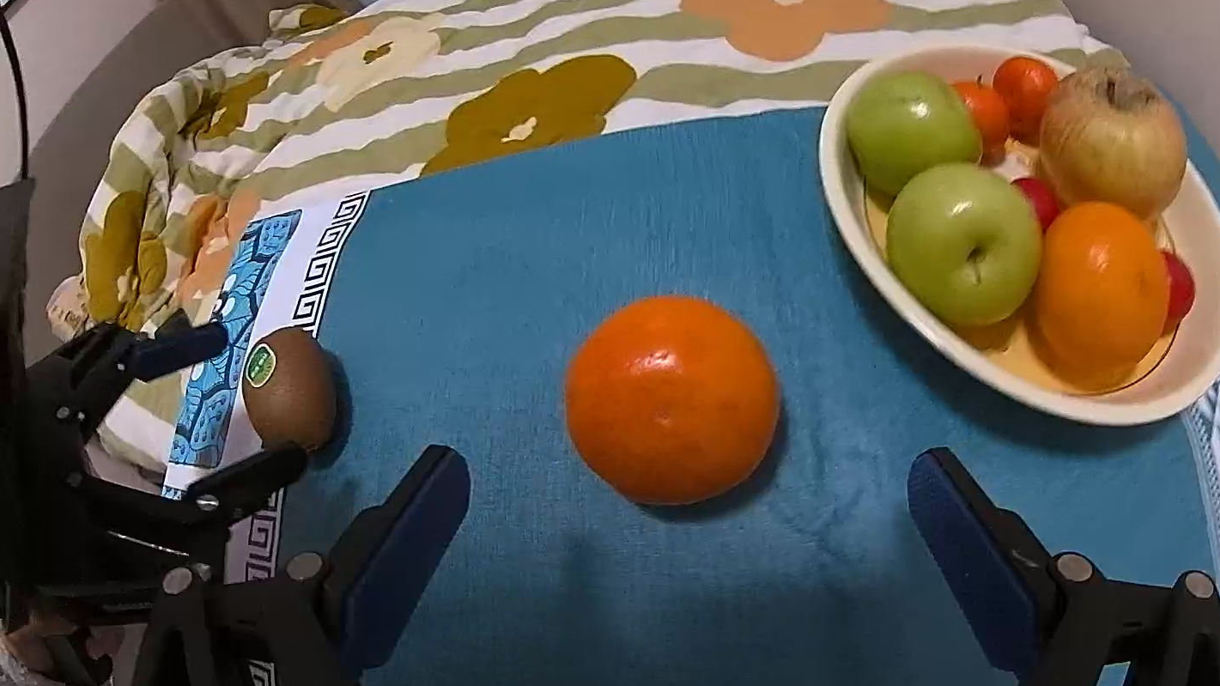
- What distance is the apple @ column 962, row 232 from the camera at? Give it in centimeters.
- Roughly 13.8 cm
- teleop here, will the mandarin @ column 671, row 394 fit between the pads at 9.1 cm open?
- Yes
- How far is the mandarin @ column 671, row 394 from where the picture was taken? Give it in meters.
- Roughly 0.131 m
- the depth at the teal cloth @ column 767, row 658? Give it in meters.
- Roughly 0.131 m
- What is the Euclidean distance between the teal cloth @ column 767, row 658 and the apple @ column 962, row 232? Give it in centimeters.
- Roughly 14.0 cm
